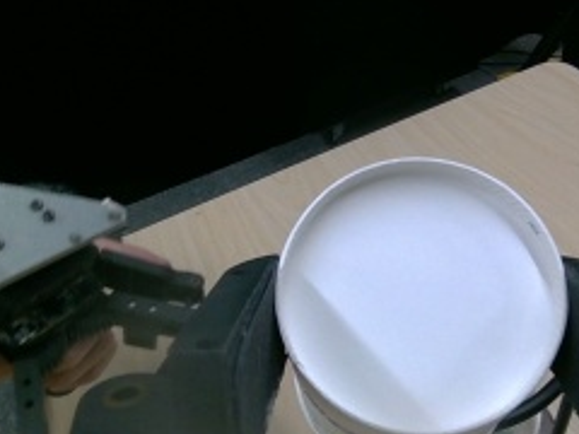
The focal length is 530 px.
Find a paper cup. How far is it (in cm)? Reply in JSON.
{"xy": [423, 280], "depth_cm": 9.1}
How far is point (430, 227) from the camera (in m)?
0.094
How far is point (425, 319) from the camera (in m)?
0.089
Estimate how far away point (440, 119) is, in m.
0.555
